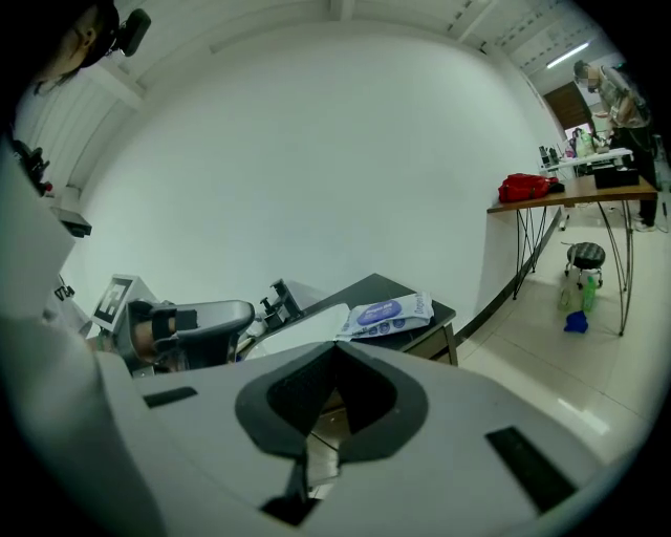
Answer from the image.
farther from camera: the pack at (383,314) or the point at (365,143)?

the point at (365,143)

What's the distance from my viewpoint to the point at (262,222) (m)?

0.639 m

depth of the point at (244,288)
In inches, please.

25.8 in

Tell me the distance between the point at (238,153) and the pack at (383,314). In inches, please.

34.7 in

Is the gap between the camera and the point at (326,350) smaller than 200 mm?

yes

